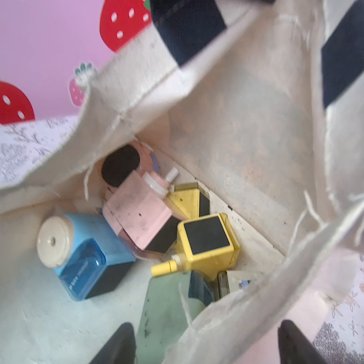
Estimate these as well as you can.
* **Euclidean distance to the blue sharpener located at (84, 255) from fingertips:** 179 millimetres
